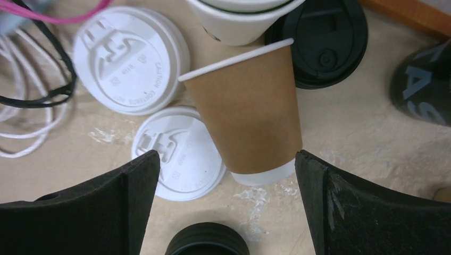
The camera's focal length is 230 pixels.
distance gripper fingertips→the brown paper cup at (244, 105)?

33mm

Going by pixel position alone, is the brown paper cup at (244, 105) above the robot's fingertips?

yes

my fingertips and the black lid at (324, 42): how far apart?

128mm

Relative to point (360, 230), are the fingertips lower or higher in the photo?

higher

